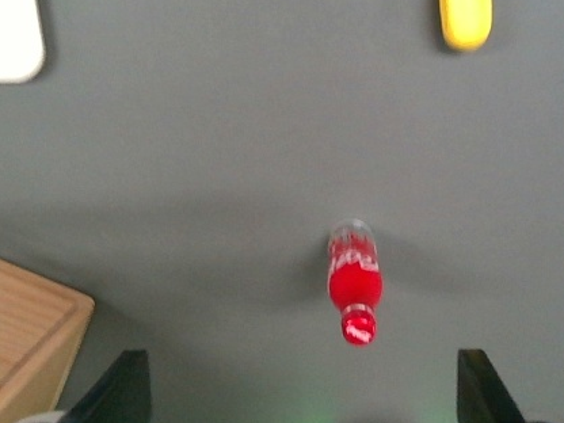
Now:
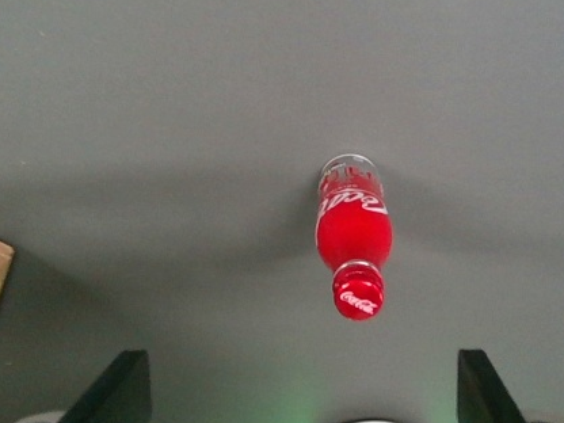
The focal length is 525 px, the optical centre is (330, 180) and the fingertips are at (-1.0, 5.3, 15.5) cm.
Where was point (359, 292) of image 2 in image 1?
[358, 326]
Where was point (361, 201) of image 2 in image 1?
[359, 259]
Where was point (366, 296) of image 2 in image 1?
[363, 328]
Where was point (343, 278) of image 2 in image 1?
[347, 317]
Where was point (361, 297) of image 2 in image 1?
[359, 329]
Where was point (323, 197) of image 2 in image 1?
[331, 255]
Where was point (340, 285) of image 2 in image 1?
[345, 321]
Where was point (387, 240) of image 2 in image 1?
[377, 288]
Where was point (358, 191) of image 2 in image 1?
[357, 252]
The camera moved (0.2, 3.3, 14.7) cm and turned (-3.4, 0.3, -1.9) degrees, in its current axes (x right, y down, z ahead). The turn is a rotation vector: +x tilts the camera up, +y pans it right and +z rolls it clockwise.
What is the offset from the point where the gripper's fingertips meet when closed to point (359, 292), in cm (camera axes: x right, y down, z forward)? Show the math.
Same point in image 1: (358, 326)
Lens distortion: small
Corrected for the turn = (358, 326) rotated by (3.4, -0.3, 1.9) degrees = (351, 294)
Disparity in x = 351 − 359 = -8 px, too small to triangulate
Depth ≈ 27.8 cm
Right of the camera = (x − centre x) × depth / focal length = (359 − 330) × 27.8 / 525 = 1.5 cm
Down from the camera = (y − centre y) × depth / focal length = (292 − 180) × 27.8 / 525 = 5.9 cm
From the fingertips = (right, down, depth) − fingertips = (1.5, 5.9, 27.8) − (-1.0, 5.3, 15.5) = (2.5, 0.6, 12.3) cm
Between the fingers? no
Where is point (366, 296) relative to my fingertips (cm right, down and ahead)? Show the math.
Same point in image 1: (363, 328)
Lens distortion: small, but the point shifts too little to triangulate reliably
Depth ≈ 27.8 cm
Right of the camera = (x − centre x) × depth / focal length = (366 − 330) × 27.8 / 525 = 1.9 cm
Down from the camera = (y − centre y) × depth / focal length = (296 − 180) × 27.8 / 525 = 6.1 cm
From the fingertips = (right, down, depth) − fingertips = (1.9, 6.1, 27.8) − (-1.0, 5.3, 15.5) = (2.9, 0.8, 12.3) cm
Between the fingers? no
